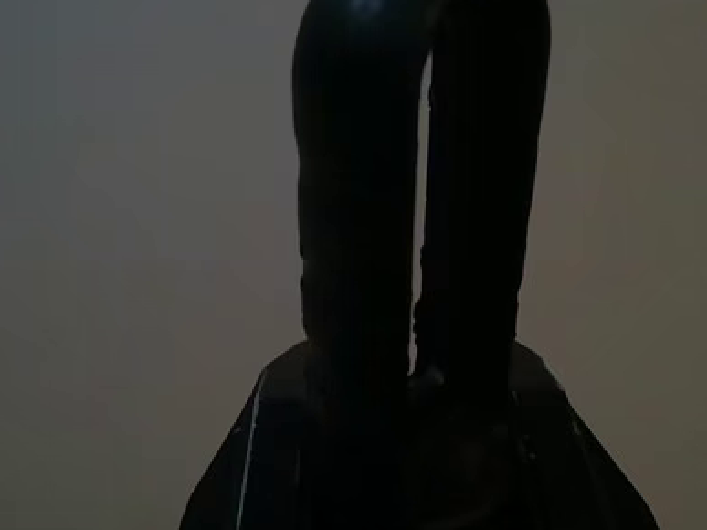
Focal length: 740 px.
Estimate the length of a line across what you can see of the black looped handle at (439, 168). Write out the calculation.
Actual size ≈ 2.2 cm
Edge pixels: (301, 152), (533, 180)
Size in the image = √((533 - 301)² + (180 - 152)²) = 234 px
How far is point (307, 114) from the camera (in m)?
0.06
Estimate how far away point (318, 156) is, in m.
0.06
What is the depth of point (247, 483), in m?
0.07
